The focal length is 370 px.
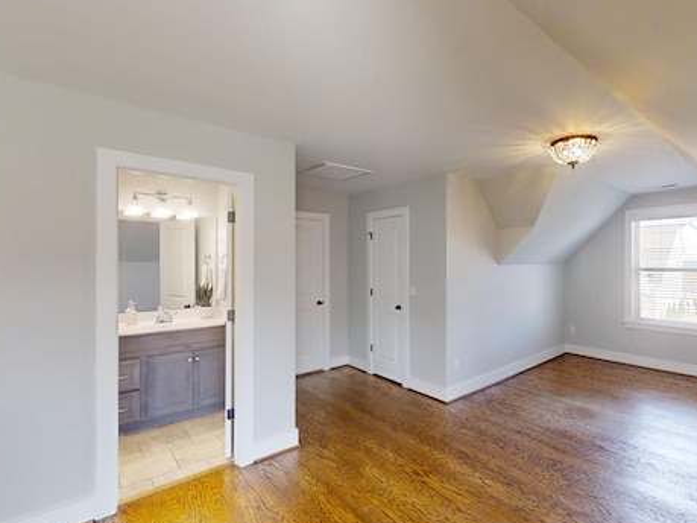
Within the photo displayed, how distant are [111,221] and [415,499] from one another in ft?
8.11

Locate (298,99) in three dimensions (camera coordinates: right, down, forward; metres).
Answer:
(-0.26, -0.93, 2.15)

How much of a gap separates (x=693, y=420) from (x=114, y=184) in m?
4.94

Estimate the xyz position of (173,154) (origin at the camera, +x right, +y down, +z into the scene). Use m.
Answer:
(-1.08, -0.68, 2.50)

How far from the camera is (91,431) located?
2307mm

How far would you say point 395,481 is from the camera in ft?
8.04

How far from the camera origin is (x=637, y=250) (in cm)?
466

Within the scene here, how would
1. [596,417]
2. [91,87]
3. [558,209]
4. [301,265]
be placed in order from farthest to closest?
[301,265] → [558,209] → [596,417] → [91,87]

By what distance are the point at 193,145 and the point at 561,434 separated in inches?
143

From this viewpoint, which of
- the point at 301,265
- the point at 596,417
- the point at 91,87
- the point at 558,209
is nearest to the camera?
the point at 91,87

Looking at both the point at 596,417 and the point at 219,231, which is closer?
the point at 596,417

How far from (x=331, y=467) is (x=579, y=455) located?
1864 millimetres

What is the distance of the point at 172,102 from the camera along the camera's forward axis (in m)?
2.30

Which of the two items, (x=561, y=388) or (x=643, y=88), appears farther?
(x=561, y=388)

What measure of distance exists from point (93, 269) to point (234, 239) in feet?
2.77

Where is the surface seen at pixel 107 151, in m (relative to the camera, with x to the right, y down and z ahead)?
(-1.36, -0.64, 2.32)

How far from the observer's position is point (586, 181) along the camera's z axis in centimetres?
369

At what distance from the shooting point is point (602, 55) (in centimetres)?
127

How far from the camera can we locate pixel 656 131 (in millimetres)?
2213

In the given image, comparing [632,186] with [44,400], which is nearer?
[44,400]

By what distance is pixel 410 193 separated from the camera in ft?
13.7

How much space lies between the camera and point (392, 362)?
4.48 metres

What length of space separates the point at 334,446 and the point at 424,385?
139 centimetres
